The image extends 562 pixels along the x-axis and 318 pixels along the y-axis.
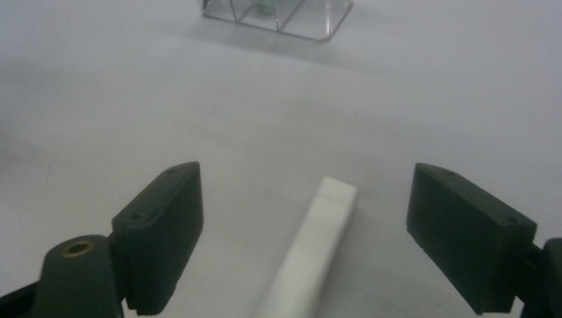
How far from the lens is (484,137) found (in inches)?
6.82

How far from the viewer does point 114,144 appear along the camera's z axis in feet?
0.683

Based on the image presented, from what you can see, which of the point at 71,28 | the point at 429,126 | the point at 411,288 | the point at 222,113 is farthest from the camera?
the point at 71,28

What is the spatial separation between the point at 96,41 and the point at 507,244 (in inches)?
13.11

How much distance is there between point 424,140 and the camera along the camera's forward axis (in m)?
0.177

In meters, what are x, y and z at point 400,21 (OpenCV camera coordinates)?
(0.094, -0.109, 0.234)

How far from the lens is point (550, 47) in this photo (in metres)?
0.201

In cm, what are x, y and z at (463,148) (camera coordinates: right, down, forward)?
(10.5, -0.6, 17.1)

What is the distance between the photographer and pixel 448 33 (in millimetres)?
221

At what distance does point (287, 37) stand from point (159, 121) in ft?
0.395

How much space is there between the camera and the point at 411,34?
0.738 ft

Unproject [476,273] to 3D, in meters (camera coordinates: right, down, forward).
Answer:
(0.046, 0.027, 0.071)

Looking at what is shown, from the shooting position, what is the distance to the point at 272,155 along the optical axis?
186 millimetres

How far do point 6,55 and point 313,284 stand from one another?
0.355 m

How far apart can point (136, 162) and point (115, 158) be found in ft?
0.056

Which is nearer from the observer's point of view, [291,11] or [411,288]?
[411,288]

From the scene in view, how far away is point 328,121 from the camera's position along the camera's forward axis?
0.194m

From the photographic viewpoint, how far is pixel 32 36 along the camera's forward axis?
0.969 feet

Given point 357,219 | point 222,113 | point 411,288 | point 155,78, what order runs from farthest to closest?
point 155,78 > point 222,113 > point 357,219 > point 411,288

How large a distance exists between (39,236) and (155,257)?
0.547ft

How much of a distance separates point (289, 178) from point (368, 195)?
0.148 ft

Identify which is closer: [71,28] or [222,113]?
[222,113]

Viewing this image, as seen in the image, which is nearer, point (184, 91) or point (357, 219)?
point (357, 219)
